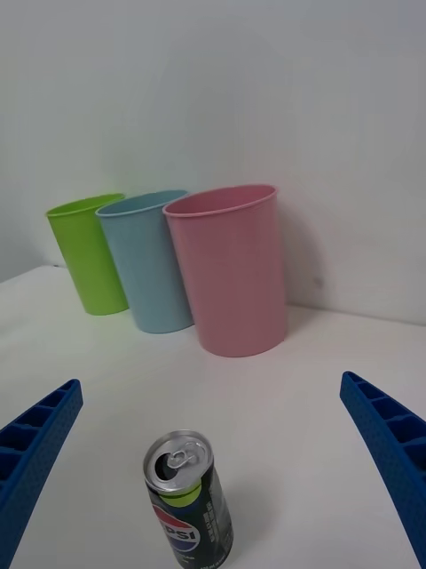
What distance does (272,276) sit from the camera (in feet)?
1.599

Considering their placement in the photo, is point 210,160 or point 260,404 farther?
point 210,160

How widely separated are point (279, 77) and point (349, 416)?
17.49 inches

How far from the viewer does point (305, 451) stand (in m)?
0.356

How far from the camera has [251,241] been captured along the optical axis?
44.7cm

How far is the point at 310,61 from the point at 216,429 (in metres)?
0.474

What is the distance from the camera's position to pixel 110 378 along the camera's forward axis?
1.748 feet

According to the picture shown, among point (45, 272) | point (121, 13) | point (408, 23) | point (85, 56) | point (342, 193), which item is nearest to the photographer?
point (408, 23)

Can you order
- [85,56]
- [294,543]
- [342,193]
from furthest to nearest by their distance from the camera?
1. [85,56]
2. [342,193]
3. [294,543]

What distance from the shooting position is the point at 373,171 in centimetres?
46.0

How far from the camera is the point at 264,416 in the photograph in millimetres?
410

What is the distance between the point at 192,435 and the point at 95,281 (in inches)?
19.60

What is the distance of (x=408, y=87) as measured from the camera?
40.0 cm

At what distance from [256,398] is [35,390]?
0.344 metres

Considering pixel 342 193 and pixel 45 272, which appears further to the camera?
pixel 45 272

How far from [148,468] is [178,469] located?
23 mm

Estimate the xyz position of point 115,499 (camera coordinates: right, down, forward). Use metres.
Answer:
(-0.094, 0.212, 0.346)

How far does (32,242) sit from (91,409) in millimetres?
878

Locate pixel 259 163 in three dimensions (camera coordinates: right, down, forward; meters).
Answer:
(0.079, -0.195, 0.547)

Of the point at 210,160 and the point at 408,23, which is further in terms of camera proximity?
the point at 210,160

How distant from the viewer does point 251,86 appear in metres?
0.500

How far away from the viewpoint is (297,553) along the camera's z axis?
27.5cm

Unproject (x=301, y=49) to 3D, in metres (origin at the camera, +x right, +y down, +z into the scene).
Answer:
(0.119, -0.306, 0.444)
